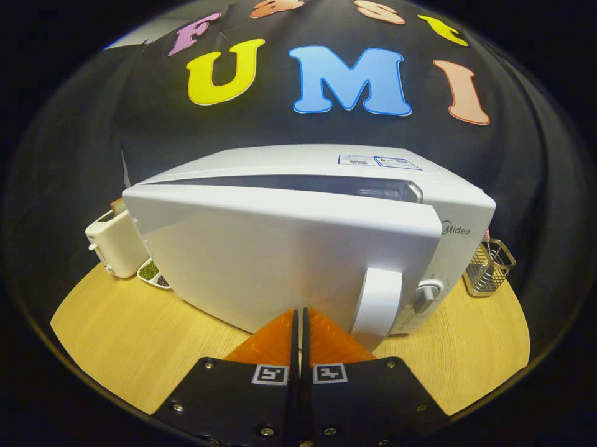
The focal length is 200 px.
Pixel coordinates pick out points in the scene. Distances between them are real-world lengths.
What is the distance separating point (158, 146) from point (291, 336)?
2.873 ft

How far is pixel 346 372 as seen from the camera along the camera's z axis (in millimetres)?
59

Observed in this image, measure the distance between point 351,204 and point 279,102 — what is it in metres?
0.572

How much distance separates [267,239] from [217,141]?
0.629m

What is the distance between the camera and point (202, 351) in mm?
222

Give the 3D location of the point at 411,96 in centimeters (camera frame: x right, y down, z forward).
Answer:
(31.8, -42.1, 39.8)

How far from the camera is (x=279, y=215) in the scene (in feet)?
0.358

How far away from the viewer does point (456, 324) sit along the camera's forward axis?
22.1 cm

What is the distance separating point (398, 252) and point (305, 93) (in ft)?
1.928

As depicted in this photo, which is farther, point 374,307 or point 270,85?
point 270,85

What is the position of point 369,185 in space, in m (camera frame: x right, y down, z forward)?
(0.053, -0.033, 0.144)

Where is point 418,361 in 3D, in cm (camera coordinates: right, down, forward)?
(17.0, 22.1, 18.2)

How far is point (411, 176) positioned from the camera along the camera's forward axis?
14.4 cm

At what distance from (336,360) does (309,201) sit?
97 millimetres

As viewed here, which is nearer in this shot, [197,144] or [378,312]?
[378,312]

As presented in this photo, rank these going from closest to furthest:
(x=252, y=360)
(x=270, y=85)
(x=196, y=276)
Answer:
(x=252, y=360), (x=196, y=276), (x=270, y=85)

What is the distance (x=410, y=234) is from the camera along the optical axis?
3.48 inches

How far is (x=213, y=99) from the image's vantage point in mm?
518

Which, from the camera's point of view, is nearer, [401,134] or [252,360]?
[252,360]

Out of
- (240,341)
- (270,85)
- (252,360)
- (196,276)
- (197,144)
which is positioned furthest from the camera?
(197,144)

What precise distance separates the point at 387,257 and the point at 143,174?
98.4 cm

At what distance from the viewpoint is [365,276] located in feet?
0.346

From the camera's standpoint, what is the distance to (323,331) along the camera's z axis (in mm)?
106
